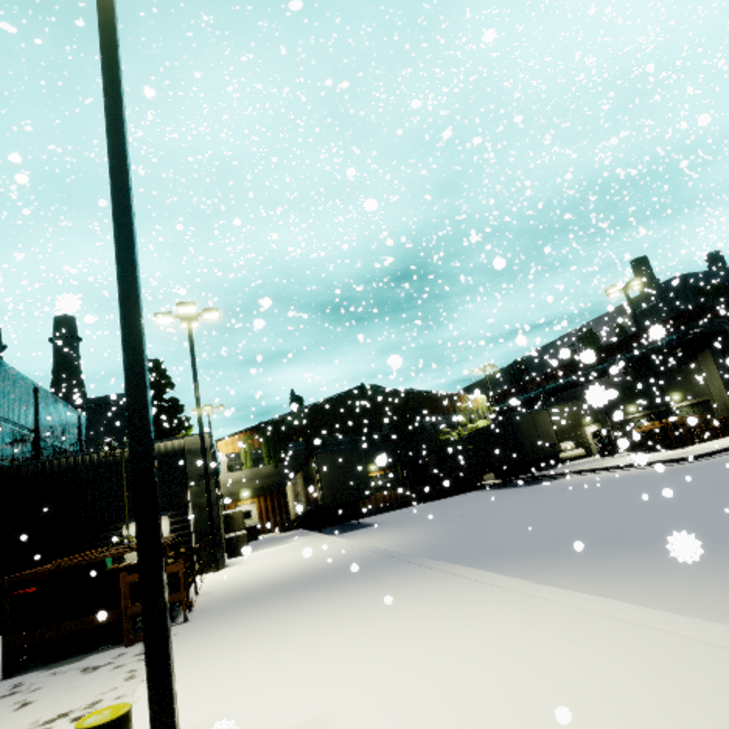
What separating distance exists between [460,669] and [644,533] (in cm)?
703

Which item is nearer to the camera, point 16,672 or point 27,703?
point 27,703

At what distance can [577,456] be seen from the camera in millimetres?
43551

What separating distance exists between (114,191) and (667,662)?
644 centimetres

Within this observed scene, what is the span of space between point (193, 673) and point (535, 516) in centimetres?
1201

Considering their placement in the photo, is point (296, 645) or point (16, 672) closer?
point (296, 645)

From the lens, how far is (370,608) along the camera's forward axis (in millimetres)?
7985

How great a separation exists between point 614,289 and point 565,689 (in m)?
29.3

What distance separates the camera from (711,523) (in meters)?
9.63

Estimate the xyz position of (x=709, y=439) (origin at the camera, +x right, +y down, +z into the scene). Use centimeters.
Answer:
(2036, 437, 2870)

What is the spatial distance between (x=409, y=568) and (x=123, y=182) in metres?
8.96

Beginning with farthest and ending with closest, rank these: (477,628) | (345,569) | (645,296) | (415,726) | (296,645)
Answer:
(645,296) > (345,569) > (296,645) > (477,628) > (415,726)

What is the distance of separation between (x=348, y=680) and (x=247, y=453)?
36.1 metres

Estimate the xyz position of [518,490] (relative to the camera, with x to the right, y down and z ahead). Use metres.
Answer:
(8.58, 6.94, 27.56)

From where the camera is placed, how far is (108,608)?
10606 mm

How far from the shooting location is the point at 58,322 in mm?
59891

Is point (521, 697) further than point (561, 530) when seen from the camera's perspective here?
No

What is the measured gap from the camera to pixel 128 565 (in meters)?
13.4

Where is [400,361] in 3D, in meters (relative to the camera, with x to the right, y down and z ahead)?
(0.39, -0.04, 5.25)

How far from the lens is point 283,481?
131 ft

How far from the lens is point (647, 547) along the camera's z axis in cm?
887

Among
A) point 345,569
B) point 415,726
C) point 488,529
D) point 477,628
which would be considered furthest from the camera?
point 488,529

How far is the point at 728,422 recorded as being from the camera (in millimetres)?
31246
